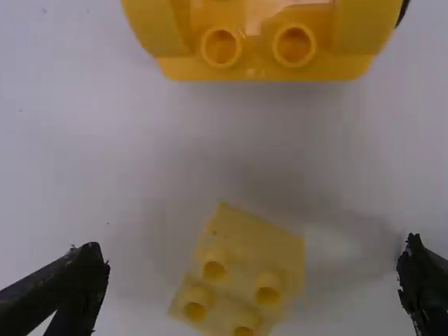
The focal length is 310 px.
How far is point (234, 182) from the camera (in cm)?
10.3
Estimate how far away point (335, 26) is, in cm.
6.2
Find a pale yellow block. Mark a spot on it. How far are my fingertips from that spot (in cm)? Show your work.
Where the fingertips would meet: at (249, 261), depth ≈ 9.5 cm
Pale yellow block: at (244, 274), depth ≈ 8.9 cm
Forward = object depth - fingertip depth = 8.9 - 9.5 = -0.6 cm
Right of the fingertips ≈ -0.2 cm
Down from the fingertips ≈ 0.2 cm
Total distance = √(forward² + right² + down²) = √((-0.6)² + (-0.2)² + 0.2²) = 0.7 cm
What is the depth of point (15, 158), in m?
0.114
